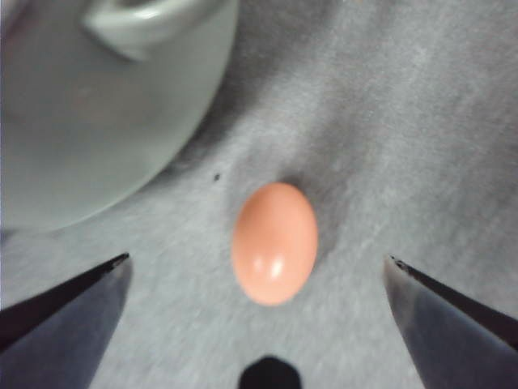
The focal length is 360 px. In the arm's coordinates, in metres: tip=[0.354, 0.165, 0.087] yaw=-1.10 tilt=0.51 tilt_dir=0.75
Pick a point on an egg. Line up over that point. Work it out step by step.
Egg: at (274, 242)
Spot straight below the gripper: (276, 258)
Error right in the image ≈ 0.000 m
Error up in the image ≈ 0.007 m
Image right, in the arm's axes = (cos(yaw), sin(yaw)) = (cos(-1.10), sin(-1.10)) = (0.454, -0.891)
Image up, in the arm's axes = (-sin(yaw), cos(yaw)) = (0.891, 0.454)
Move = error right · image right + error up · image up = 0.000 · (0.454, -0.891) + 0.007 · (0.891, 0.454) = (0.006, 0.003) m
New position = tip + move = (0.354, 0.165) + (0.006, 0.003) = (0.360, 0.168) m
Length of the move = √(0.006² + 0.003²) = 0.007 m
Lined up before moving (within 0.02 m)? 0.007 < 0.02, so yes
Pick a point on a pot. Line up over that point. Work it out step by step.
Pot: at (97, 105)
Spot straight below the gripper: (276, 258)
Error right in the image ≈ -0.052 m
Error up in the image ≈ 0.051 m
Image right, in the arm's axes = (cos(yaw), sin(yaw)) = (cos(-1.10), sin(-1.10)) = (0.454, -0.891)
Image up, in the arm's axes = (-sin(yaw), cos(yaw)) = (0.891, 0.454)
Move = error right · image right + error up · image up = -0.052 · (0.454, -0.891) + 0.051 · (0.891, 0.454) = (0.022, 0.069) m
New position = tip + move = (0.354, 0.165) + (0.022, 0.069) = (0.376, 0.234) m
Length of the move = √(0.022² + 0.069²) = 0.072 m
Lined up before moving (within 0.02 m)? 0.072 ≥ 0.02, so no
